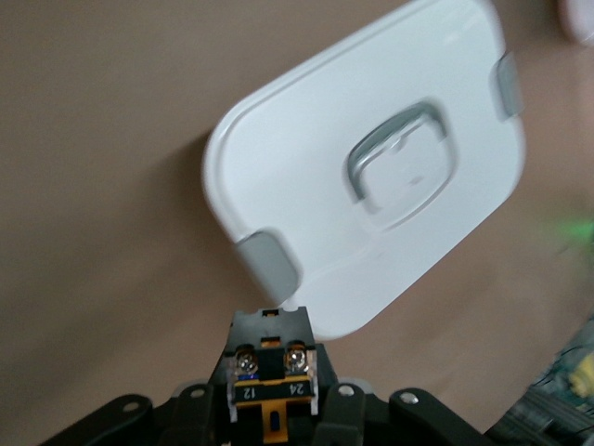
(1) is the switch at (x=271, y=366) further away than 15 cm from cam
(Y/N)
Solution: N
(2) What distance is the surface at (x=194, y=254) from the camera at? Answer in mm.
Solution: 423 mm
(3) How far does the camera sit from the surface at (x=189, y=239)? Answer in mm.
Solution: 417 mm
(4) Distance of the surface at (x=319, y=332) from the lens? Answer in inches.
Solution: 13.2 in
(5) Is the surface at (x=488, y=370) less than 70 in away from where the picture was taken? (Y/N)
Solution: Y
